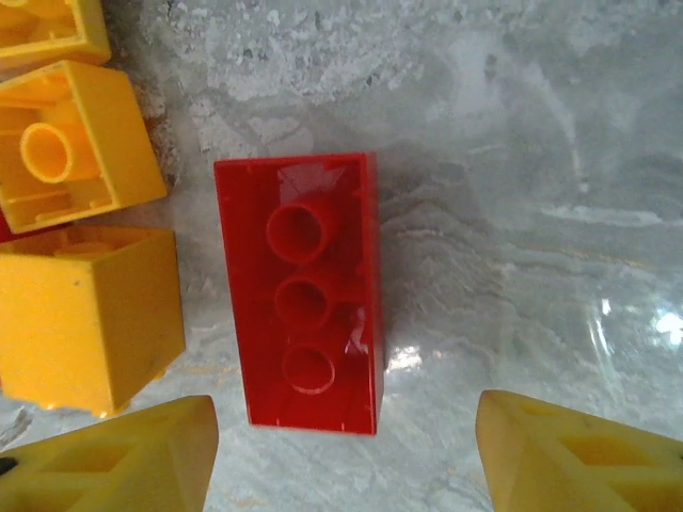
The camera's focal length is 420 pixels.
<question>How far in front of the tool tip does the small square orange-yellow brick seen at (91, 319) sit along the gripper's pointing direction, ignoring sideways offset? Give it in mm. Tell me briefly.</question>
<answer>7 mm in the pointing direction.</answer>
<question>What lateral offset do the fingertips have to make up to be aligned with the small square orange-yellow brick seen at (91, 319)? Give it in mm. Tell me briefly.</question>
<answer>56 mm to the left, more or less.</answer>
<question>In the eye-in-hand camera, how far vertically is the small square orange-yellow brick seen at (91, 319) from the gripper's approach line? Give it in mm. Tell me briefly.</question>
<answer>Roughly 21 mm up.</answer>
